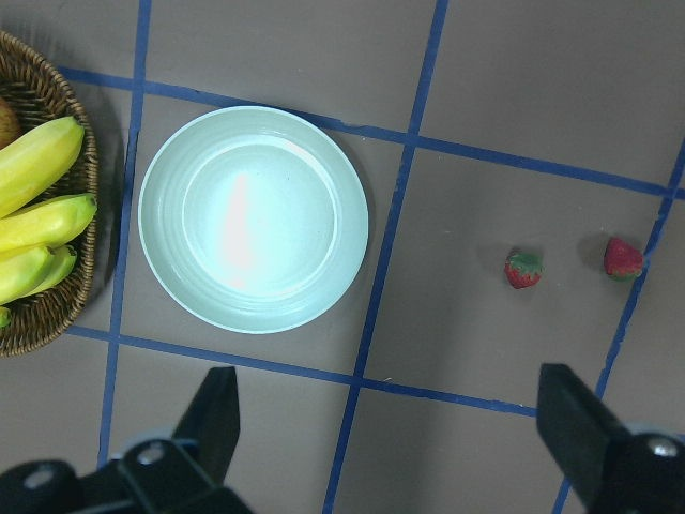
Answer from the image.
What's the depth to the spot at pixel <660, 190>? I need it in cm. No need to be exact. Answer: 45 cm
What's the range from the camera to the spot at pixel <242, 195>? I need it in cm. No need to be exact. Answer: 44 cm
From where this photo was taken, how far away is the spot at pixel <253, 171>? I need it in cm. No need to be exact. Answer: 44 cm
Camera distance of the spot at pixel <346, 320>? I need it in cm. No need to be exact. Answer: 48 cm
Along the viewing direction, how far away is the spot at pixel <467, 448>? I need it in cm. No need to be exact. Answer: 51 cm
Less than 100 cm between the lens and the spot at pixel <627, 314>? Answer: yes
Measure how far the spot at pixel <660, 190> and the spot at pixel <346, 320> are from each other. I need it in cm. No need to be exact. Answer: 31 cm
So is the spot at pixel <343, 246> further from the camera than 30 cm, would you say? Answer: yes
